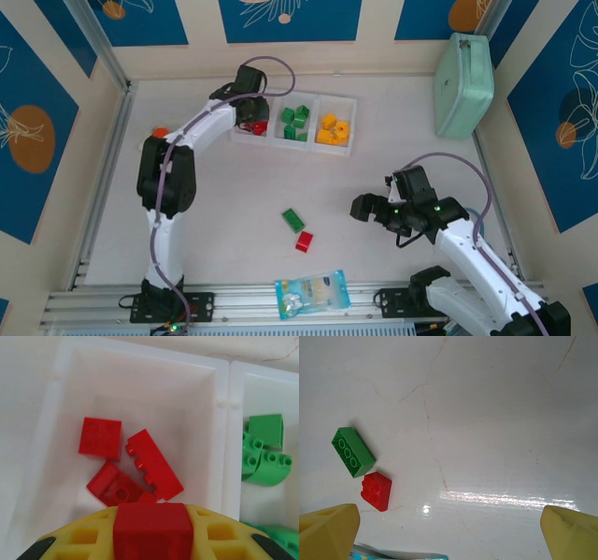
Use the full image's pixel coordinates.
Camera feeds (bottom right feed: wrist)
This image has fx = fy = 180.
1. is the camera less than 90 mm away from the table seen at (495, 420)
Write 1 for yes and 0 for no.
0
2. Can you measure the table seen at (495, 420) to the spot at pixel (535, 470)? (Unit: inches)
around 2 in
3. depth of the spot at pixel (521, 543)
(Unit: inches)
around 7 in
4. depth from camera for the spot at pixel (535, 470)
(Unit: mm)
around 151 mm
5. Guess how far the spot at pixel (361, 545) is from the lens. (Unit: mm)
around 304 mm
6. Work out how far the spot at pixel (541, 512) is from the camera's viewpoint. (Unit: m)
around 0.15 m
